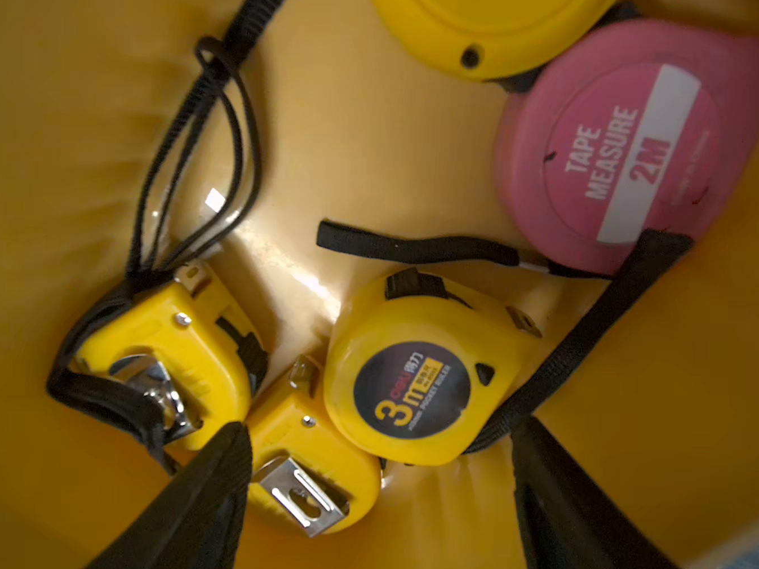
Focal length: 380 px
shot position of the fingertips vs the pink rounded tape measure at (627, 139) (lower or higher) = lower
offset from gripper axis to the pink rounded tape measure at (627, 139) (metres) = right by 0.064 / up by 0.065
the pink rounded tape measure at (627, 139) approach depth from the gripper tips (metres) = 0.035
